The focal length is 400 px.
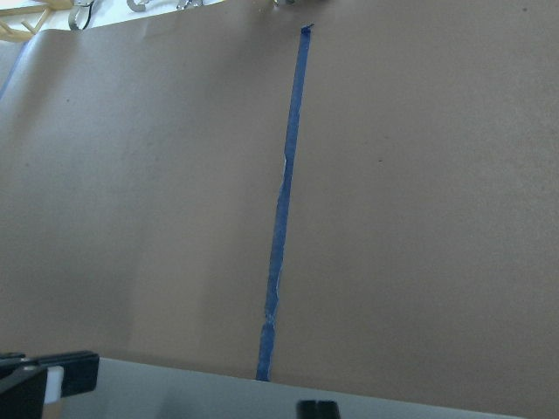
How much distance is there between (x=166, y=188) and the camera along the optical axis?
368mm

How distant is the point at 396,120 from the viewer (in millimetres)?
324

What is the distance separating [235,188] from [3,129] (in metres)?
0.34

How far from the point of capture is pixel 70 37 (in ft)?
1.73

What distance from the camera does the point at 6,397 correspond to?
19.0 centimetres

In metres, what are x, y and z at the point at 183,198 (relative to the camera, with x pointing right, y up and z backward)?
(-0.085, 0.008, -0.357)

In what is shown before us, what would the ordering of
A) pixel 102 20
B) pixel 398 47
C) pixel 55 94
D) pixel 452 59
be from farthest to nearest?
pixel 102 20 → pixel 55 94 → pixel 398 47 → pixel 452 59

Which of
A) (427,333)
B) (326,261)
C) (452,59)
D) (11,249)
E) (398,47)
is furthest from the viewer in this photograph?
(11,249)

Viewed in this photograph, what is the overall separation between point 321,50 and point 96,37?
305mm

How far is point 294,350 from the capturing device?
27.3cm

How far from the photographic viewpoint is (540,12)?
325 mm

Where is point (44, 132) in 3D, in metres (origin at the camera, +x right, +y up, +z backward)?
(-0.268, 0.086, -0.457)

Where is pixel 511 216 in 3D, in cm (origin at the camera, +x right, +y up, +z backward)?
(15.3, -0.5, -26.7)

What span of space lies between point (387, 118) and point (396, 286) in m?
0.14

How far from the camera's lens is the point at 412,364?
24.8 centimetres

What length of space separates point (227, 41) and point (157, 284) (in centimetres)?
26.2

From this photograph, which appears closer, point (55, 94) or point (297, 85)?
point (297, 85)

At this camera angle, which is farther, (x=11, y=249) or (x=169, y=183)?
(x=11, y=249)

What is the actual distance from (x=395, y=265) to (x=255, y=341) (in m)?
0.11

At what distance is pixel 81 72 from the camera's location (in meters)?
0.48

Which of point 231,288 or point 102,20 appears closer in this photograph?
point 231,288

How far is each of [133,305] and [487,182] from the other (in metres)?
0.28

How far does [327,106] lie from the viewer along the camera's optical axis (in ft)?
1.15
